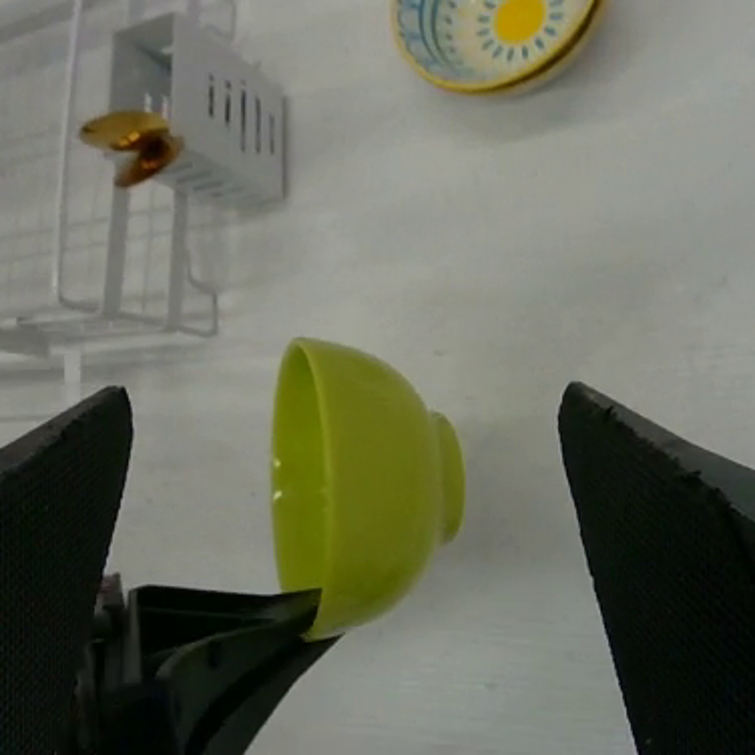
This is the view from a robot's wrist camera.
Robot, is the bowl near (366, 464) under 8.6 cm from your finger tips? True or false? False
